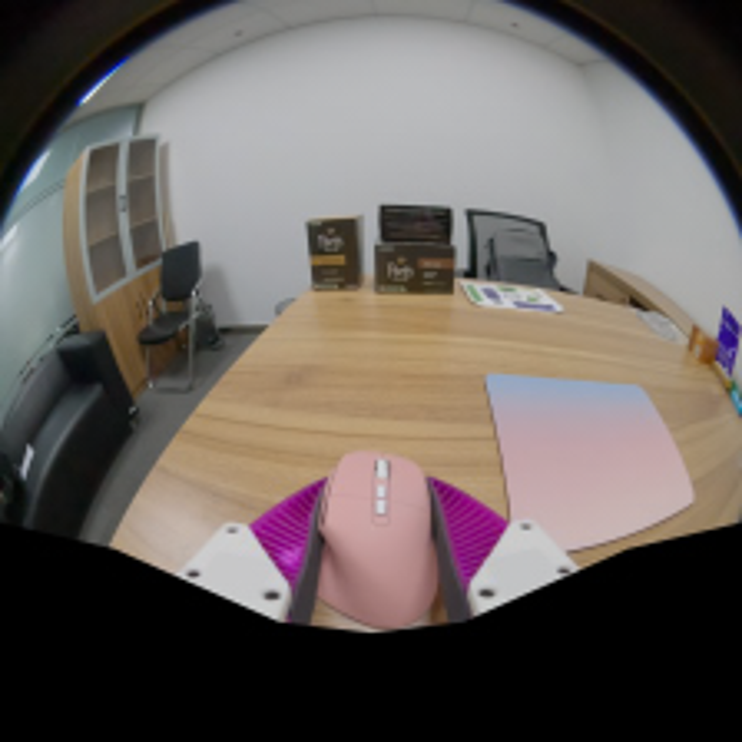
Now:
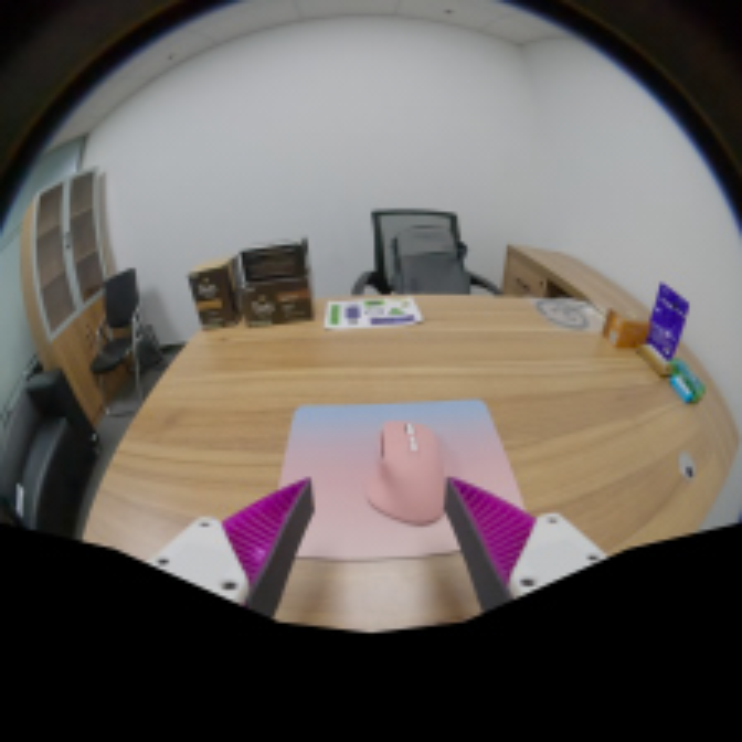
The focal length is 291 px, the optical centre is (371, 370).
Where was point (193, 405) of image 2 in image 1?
[329, 363]
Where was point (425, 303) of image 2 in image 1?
[555, 296]
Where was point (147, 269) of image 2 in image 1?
[211, 246]
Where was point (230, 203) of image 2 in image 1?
[311, 186]
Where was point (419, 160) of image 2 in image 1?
[506, 167]
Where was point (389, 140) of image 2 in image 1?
[477, 143]
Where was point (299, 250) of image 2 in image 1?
[448, 215]
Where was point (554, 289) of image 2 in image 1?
[638, 306]
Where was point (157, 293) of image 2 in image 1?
[220, 271]
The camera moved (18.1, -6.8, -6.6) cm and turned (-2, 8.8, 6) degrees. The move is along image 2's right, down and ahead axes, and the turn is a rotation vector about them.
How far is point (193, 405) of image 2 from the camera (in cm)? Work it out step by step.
Same point in image 1: (329, 363)
Lens distortion: too large to triangulate
Depth ≈ 39.6 cm
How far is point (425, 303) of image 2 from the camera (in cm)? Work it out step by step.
Same point in image 1: (555, 296)
Lens distortion: too large to triangulate
Depth ≈ 67.1 cm
